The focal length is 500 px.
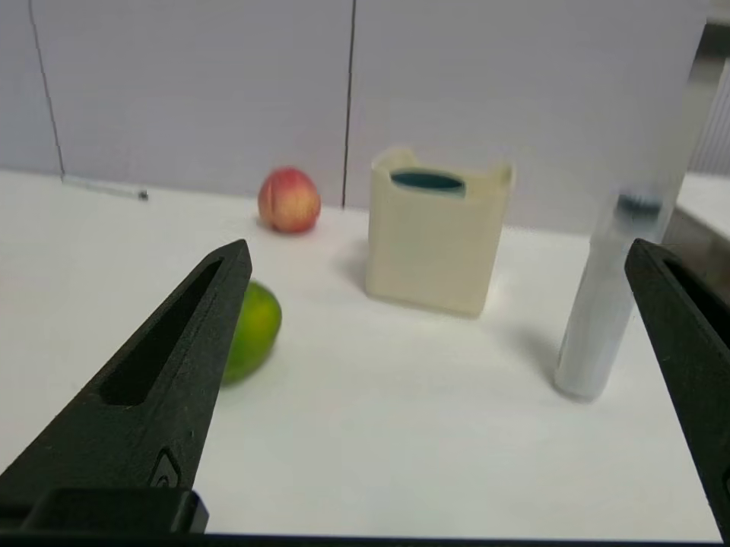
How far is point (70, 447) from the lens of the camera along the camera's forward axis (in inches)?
2.64

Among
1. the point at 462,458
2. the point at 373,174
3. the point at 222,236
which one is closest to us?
the point at 462,458

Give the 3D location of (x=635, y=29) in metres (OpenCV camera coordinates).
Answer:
(0.317, -0.287, 0.558)

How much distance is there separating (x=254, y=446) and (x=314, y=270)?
242mm

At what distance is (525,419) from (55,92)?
712 millimetres

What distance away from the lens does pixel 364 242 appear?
594mm

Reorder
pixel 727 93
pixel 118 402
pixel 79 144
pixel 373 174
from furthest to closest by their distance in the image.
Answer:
pixel 727 93 → pixel 79 144 → pixel 373 174 → pixel 118 402

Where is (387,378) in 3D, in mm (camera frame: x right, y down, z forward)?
(17, 78, 366)

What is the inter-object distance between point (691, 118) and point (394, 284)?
47.0cm

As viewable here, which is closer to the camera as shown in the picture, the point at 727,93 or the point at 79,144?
the point at 79,144

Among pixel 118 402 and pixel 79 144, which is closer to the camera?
pixel 118 402

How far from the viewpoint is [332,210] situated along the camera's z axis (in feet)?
2.258

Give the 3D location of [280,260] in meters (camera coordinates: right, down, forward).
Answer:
(-0.089, -0.014, 0.532)

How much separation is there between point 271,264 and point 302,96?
0.254 m

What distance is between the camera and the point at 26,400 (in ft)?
1.048

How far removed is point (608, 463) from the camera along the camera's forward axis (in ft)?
0.994

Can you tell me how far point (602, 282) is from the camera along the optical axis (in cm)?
31.5

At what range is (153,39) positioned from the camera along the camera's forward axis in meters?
0.632

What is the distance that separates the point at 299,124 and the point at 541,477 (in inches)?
20.83

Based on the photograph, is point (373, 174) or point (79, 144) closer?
point (373, 174)

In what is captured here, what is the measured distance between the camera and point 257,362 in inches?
13.65

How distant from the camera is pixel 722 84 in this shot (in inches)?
46.77

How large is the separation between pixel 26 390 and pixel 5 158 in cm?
54.6
